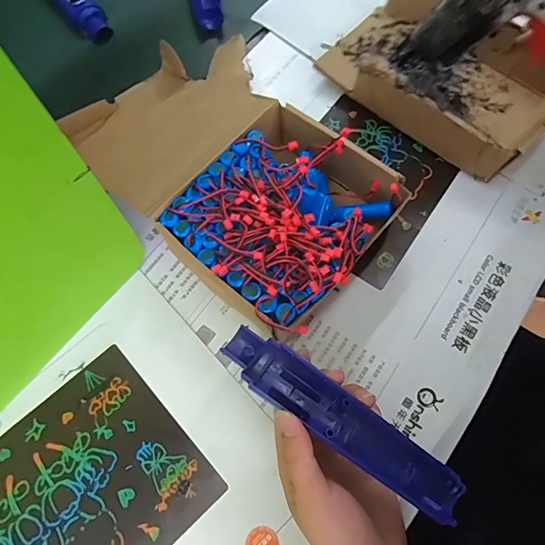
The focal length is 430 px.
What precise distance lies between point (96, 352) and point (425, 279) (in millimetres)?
284

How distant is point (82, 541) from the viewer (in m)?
0.301

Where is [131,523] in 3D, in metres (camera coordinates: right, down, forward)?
(-0.100, 0.177, 0.306)

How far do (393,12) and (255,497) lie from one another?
1.643 ft

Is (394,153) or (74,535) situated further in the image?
(394,153)

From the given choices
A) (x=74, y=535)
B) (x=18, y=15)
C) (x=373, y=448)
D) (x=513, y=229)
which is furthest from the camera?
(x=18, y=15)

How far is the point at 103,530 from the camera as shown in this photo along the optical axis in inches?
11.93

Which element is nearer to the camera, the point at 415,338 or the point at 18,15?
the point at 415,338

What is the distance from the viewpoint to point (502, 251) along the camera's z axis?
381 mm

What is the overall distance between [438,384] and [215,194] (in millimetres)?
229

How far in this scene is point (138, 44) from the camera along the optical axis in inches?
20.99

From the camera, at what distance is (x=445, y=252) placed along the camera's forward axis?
1.263ft

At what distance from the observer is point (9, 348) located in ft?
1.881

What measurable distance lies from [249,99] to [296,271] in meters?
0.187

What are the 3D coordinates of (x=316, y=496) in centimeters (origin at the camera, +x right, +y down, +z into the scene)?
(2.5, 12.9, 24.9)

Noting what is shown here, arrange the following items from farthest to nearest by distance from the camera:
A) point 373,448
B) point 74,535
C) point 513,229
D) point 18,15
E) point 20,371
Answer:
point 20,371, point 18,15, point 513,229, point 74,535, point 373,448

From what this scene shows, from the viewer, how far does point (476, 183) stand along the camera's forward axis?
411 millimetres

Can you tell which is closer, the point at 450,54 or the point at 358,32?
the point at 450,54

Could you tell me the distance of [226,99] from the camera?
16.41 inches

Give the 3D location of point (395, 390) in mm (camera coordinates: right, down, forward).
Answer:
(97, 93, 341)

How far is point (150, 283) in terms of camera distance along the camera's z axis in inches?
14.83

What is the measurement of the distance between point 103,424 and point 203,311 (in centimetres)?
11.5

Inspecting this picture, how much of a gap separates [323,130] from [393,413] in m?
0.240
